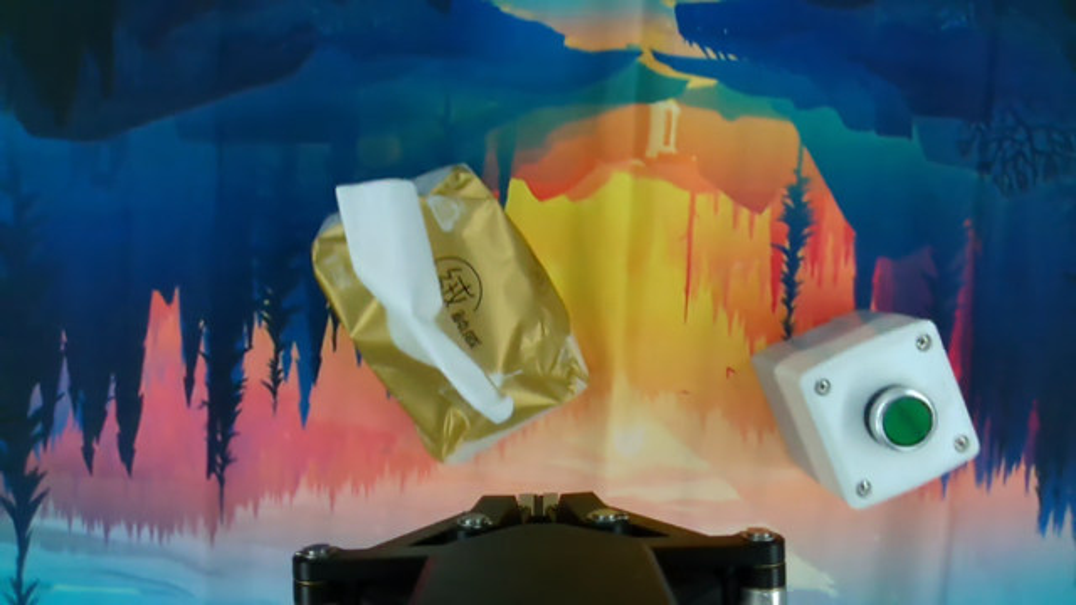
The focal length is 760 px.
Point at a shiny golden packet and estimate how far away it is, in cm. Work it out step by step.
Pixel: (490, 343)
Edges: (378, 189), (520, 423)
Apparent size = sqrt((520 - 378)^2 + (423 - 189)^2) = 274 px
Real size: about 12.8 cm
Distance from the camera = focal length * real size / apparent size = 760 * 12.8 / 274 = 35.5 cm
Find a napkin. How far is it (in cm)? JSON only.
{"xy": [400, 266], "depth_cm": 32.6}
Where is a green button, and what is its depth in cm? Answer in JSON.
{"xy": [908, 420], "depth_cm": 34.7}
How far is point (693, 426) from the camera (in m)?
0.43
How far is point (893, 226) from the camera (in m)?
0.42
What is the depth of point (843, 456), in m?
0.36
